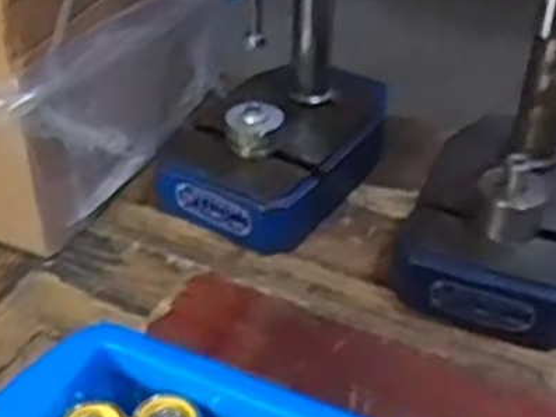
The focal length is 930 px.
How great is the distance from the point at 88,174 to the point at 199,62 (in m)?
0.170

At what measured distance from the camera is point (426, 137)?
76.8 cm

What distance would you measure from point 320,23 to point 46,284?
10.94 inches

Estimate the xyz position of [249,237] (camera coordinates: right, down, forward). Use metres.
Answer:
(-0.020, 0.020, 0.660)

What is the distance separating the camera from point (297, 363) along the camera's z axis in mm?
561

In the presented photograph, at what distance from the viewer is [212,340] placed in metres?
0.573

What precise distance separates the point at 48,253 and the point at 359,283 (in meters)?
0.219

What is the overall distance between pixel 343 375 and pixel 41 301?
214mm

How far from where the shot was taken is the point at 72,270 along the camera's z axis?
0.641m

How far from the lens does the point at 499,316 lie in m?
0.596

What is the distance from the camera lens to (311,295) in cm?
63.5

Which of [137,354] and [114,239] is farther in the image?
[114,239]

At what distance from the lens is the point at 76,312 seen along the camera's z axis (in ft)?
2.004

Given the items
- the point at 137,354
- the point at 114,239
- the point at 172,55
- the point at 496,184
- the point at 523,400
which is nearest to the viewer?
the point at 137,354

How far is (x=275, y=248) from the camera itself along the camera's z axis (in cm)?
65.9

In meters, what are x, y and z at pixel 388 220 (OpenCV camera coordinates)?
(0.081, 0.009, 0.692)

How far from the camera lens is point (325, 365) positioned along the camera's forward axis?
0.561 metres

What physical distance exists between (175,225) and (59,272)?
0.096 metres

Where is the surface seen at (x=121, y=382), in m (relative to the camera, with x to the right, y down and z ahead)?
(-0.076, 0.084, 0.444)

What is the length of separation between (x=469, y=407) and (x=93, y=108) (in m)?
0.317

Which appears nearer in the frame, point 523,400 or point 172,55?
point 523,400

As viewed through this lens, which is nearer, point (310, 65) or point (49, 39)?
point (49, 39)

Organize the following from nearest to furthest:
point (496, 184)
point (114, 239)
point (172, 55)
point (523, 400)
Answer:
point (523, 400) → point (496, 184) → point (114, 239) → point (172, 55)
